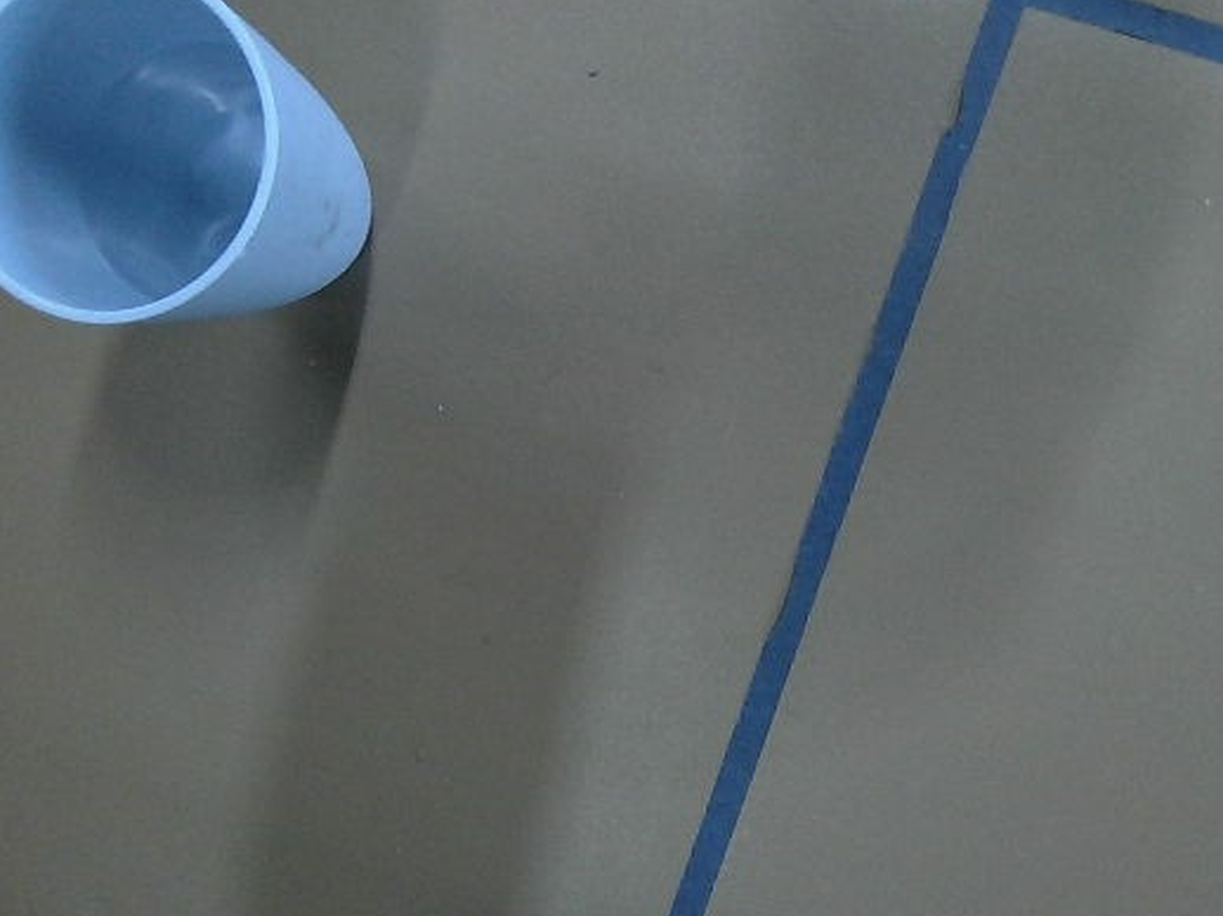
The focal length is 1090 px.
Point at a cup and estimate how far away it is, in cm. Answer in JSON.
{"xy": [145, 168], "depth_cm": 31.0}
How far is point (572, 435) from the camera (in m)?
0.34
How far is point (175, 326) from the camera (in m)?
0.34
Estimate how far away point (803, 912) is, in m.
0.34
